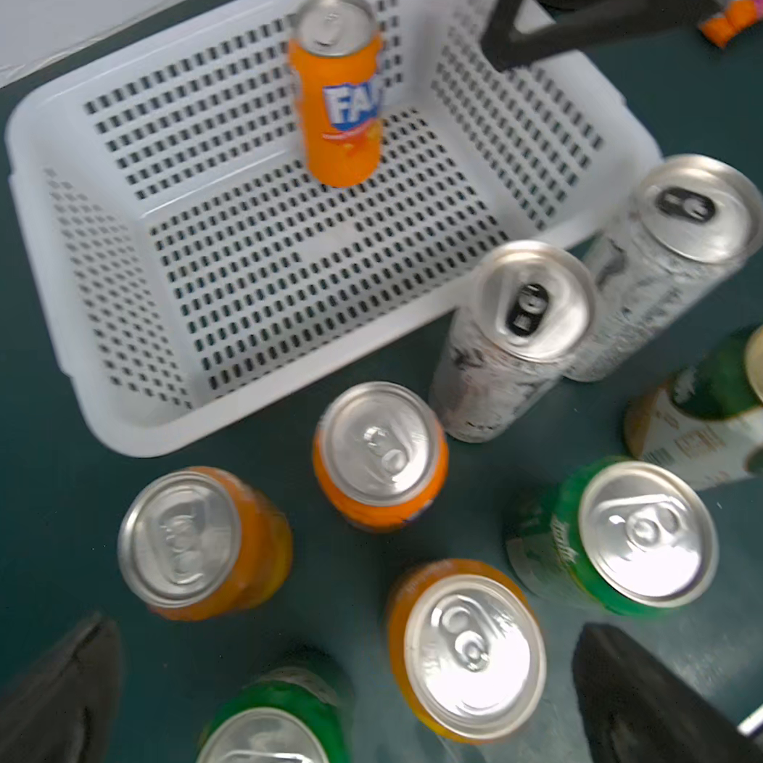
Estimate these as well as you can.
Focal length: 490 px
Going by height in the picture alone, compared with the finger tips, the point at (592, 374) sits higher.
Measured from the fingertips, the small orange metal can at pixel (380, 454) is 12.7 cm away.
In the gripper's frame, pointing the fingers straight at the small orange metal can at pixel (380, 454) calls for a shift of 1.5 cm right and 4.1 cm down.
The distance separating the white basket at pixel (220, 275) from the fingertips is 33.1 cm.
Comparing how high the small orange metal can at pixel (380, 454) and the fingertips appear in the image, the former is higher.
